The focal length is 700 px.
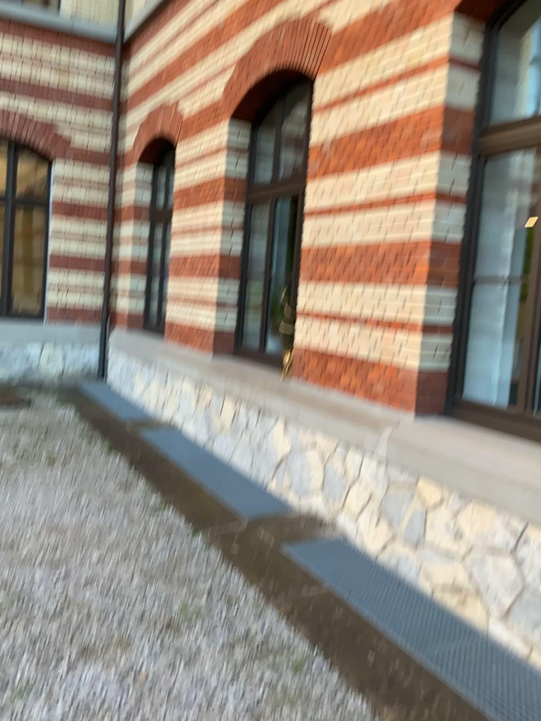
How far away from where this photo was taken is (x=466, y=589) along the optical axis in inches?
145

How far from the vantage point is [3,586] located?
3.48m

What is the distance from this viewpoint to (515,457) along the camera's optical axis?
134 inches

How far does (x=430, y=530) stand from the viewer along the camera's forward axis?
395 centimetres

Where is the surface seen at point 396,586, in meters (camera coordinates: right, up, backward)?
(0.67, -1.21, -3.76)

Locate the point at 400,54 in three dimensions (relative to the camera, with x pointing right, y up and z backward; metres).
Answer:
(0.84, 1.97, -4.46)

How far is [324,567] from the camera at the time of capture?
3925 millimetres

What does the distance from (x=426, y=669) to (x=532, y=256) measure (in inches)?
84.9

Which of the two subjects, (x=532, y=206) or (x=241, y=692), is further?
(x=532, y=206)

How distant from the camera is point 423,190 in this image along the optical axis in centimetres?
424

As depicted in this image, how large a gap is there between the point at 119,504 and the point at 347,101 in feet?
10.5

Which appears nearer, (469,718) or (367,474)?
(469,718)

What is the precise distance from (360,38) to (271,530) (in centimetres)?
336

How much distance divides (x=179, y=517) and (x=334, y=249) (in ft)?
7.00

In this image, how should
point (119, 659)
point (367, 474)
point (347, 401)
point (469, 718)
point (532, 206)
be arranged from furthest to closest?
1. point (347, 401)
2. point (367, 474)
3. point (532, 206)
4. point (119, 659)
5. point (469, 718)

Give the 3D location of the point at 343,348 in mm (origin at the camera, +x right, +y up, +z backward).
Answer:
(513, 82, -4877)

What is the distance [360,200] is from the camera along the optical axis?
474cm

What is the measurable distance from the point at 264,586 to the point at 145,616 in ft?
2.24

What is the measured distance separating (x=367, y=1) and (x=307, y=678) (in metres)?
4.20

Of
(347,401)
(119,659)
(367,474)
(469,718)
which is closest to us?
(469,718)

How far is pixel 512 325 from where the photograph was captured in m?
3.94

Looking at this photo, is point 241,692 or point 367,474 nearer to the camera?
point 241,692

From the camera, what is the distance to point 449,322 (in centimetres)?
418
